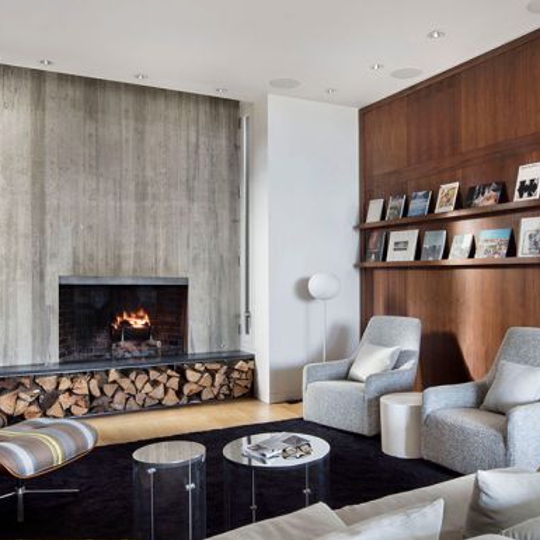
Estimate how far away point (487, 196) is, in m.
4.617
